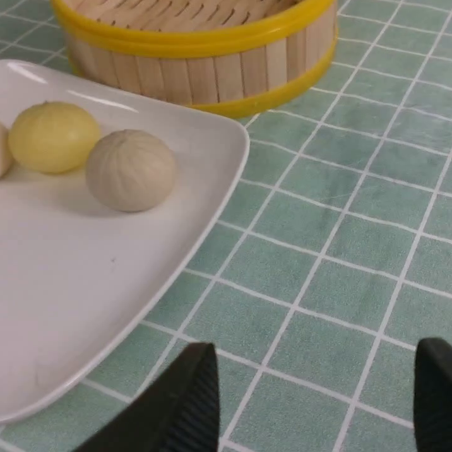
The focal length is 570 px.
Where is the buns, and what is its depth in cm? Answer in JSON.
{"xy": [130, 170], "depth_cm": 32.3}
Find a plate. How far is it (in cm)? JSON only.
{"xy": [2, 300], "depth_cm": 30.6}
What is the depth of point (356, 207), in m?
0.36
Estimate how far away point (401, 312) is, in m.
0.30
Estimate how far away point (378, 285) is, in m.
0.31
